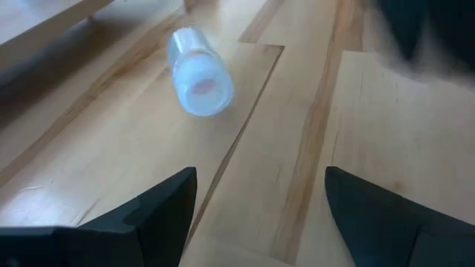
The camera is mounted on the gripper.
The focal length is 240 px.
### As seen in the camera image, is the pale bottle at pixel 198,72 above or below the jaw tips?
above

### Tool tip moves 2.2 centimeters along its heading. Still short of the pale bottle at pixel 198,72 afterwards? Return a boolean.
true

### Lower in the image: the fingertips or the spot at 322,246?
the spot at 322,246

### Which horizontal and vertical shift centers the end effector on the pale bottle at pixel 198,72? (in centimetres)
3.2 left; 4.3 up

